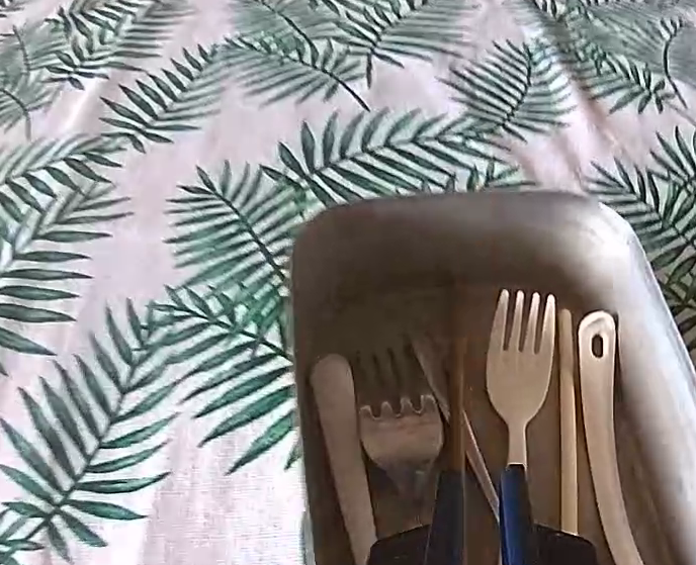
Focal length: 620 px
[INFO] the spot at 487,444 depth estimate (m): 0.210
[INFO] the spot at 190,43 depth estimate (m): 0.389
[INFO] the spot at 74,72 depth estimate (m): 0.379
